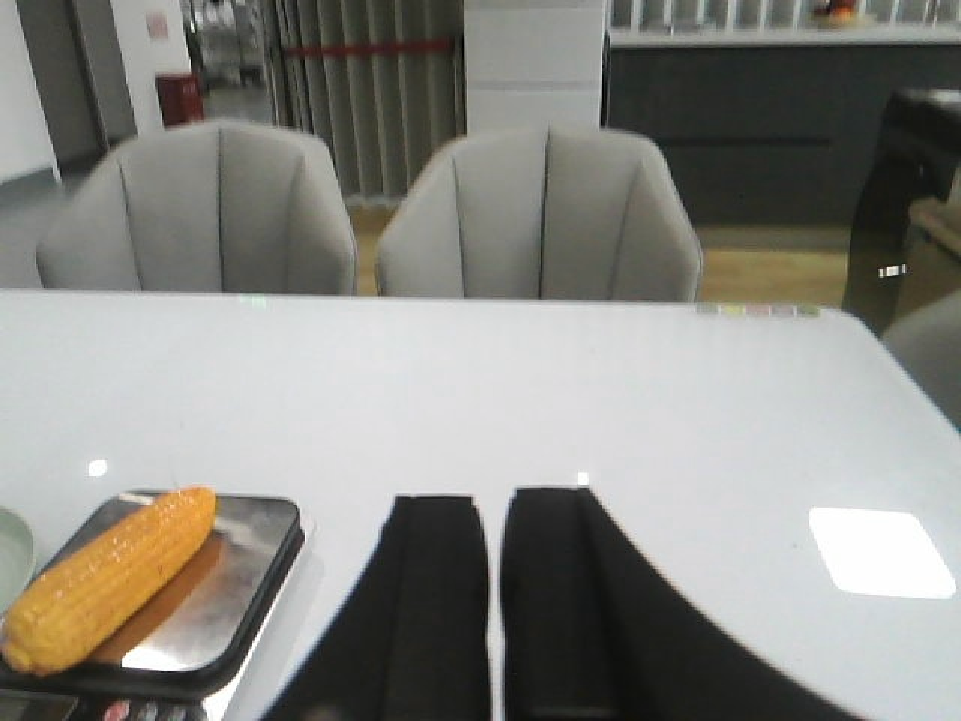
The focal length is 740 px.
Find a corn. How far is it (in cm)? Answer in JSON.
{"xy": [71, 609], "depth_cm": 36.9}
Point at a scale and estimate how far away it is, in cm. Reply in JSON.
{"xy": [171, 664], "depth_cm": 38.2}
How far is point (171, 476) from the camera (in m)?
0.59
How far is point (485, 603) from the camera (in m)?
0.09
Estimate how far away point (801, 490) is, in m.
0.57
